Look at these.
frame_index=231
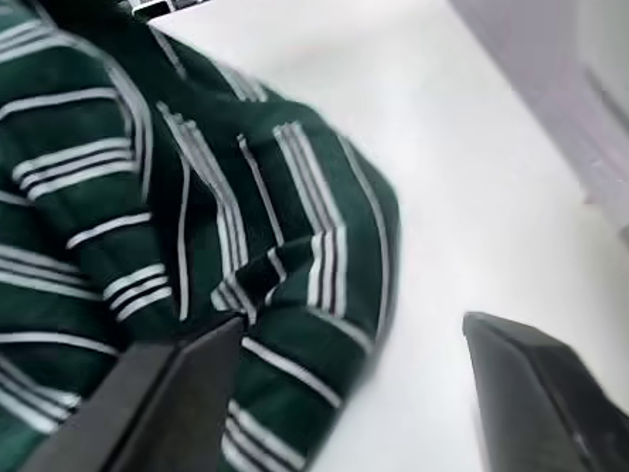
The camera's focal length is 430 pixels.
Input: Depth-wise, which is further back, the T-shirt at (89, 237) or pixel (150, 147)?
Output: pixel (150, 147)
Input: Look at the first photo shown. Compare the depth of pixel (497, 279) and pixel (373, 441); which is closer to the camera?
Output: pixel (373, 441)
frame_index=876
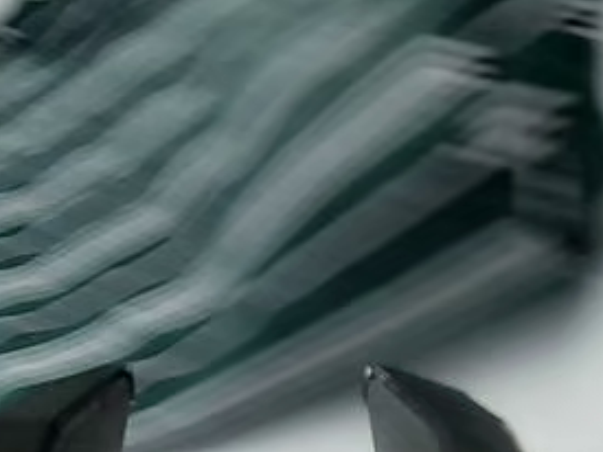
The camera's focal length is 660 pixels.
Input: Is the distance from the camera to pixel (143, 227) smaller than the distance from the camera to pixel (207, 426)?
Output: no
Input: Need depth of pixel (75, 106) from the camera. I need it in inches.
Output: 10.5in
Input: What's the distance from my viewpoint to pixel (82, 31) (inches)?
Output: 11.3in
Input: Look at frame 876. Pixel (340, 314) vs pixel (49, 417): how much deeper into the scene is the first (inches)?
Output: 3.0in
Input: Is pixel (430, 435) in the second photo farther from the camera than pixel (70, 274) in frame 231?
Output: no
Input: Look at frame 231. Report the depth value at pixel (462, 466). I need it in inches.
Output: 3.8in
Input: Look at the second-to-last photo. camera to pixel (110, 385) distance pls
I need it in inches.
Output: 2.6in
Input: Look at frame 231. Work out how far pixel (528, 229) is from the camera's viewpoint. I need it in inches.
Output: 5.9in
